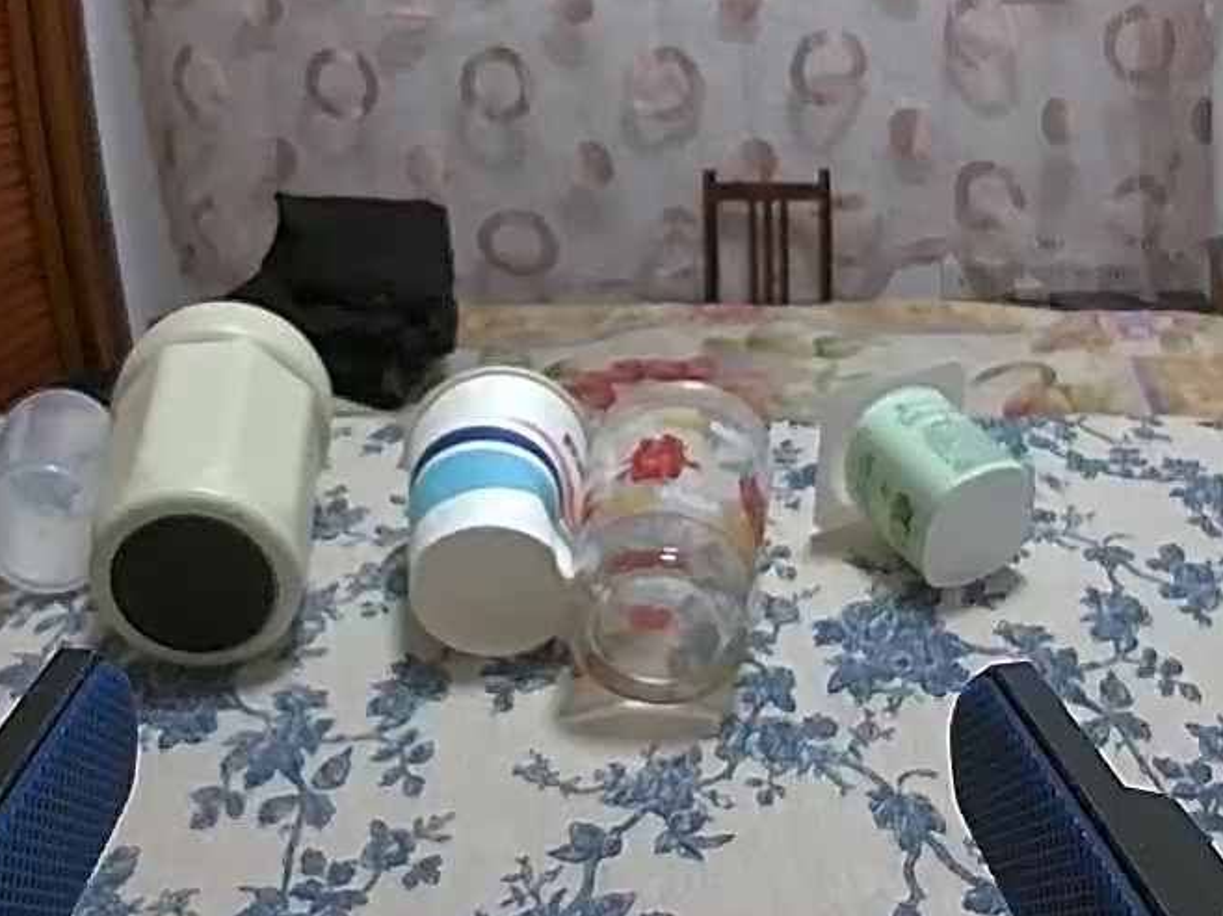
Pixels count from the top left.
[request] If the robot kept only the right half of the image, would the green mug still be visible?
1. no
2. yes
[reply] 2.
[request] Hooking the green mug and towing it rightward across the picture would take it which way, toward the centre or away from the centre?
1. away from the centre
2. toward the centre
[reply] 1.
